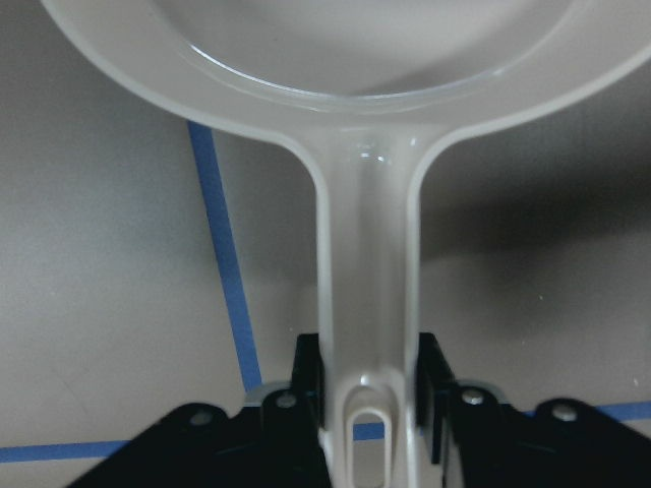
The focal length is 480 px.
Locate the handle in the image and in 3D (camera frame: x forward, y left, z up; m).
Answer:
(366, 306), at (0.156, -0.011, -0.021)

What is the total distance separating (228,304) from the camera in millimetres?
227

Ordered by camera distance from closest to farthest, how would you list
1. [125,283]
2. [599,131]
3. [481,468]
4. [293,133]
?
[481,468]
[293,133]
[599,131]
[125,283]

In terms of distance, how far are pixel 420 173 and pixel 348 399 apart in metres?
0.08

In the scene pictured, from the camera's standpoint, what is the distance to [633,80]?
0.622 feet

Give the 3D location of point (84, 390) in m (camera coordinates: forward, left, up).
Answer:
(0.245, 0.128, -0.077)

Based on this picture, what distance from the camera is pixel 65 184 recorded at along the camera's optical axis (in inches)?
8.50

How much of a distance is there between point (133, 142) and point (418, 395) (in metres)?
0.16

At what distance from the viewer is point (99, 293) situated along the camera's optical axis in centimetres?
22.9

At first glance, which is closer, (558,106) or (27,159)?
(558,106)

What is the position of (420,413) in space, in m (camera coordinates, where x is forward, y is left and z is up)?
(0.143, -0.026, -0.051)

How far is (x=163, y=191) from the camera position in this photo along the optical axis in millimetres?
214

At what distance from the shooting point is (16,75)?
0.20 meters

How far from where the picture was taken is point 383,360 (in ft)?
0.52

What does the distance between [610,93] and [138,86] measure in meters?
0.18

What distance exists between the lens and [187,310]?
0.23 m

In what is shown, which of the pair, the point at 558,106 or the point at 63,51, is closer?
the point at 558,106

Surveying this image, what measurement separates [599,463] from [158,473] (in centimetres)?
8.4
